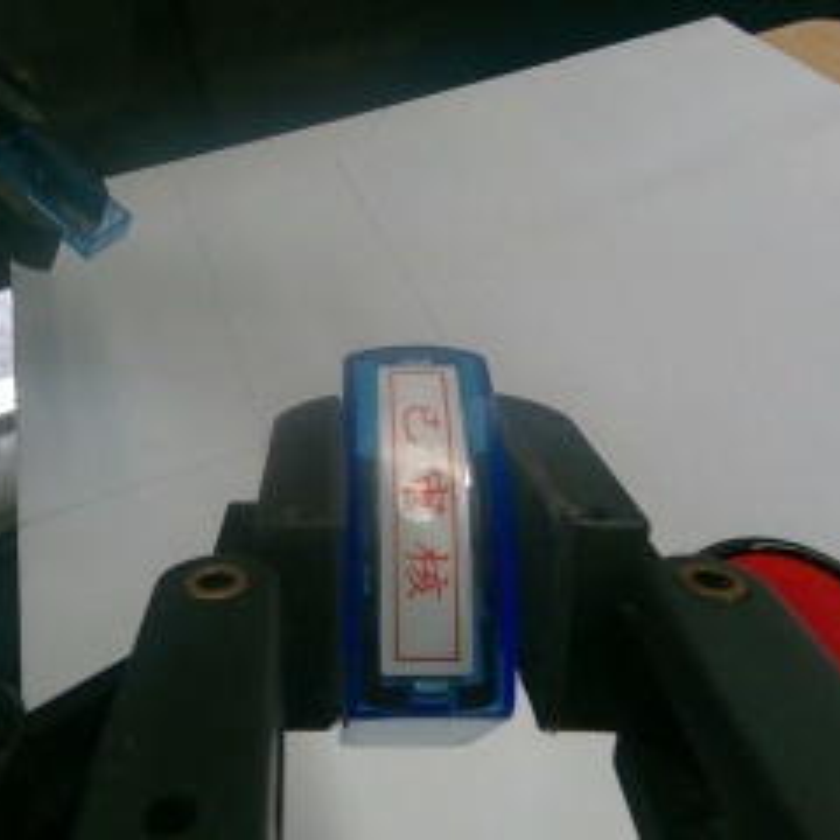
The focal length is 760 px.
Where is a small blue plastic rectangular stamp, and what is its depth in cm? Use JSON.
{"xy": [428, 572], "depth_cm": 8.6}
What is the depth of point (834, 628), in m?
0.231
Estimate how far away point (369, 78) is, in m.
1.155
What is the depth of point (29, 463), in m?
0.332
